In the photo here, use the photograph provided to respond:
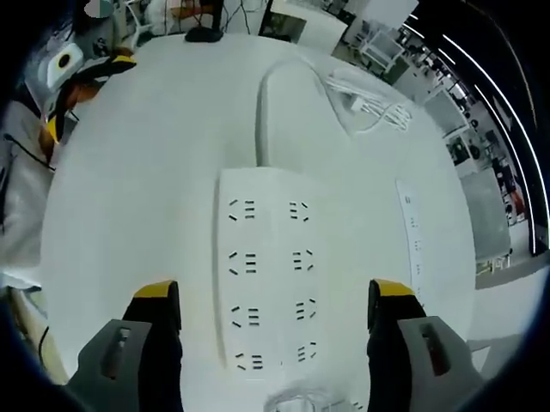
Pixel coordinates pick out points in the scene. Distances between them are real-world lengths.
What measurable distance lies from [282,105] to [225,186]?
0.173m

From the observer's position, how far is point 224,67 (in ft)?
0.852

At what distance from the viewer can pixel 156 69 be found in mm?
223

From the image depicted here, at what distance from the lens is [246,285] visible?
0.446 feet

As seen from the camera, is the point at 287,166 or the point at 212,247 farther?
the point at 287,166

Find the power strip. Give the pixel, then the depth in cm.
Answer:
(268, 275), 14.1 cm

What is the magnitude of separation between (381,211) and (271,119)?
0.691 ft

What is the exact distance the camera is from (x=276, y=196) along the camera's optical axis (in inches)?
6.59

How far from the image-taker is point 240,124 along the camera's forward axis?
8.70 inches

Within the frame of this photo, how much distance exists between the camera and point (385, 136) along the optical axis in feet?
1.033

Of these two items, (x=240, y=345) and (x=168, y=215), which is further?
(x=168, y=215)

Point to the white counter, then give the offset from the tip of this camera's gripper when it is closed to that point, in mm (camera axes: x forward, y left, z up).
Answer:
(137, 172), offset (38, 169, 93)

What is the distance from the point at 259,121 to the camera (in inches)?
9.10

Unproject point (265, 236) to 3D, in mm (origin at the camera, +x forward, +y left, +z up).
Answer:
(153, 7, -26)

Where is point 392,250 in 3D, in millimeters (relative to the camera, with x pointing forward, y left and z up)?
(224, -176, -67)

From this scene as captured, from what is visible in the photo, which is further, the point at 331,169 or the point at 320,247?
the point at 331,169

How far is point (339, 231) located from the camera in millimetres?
209

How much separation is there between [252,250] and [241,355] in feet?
0.319

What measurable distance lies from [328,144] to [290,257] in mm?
181
